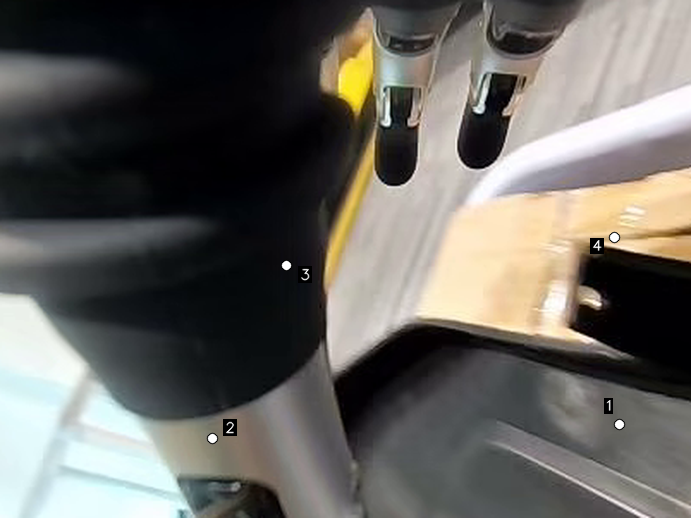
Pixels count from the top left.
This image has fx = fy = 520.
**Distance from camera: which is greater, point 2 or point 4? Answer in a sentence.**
Point 4 is the more distant one.

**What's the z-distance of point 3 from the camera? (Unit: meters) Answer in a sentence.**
Point 3 sits about 0.061 metres away.

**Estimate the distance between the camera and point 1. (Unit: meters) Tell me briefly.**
Estimated at 0.103 metres.

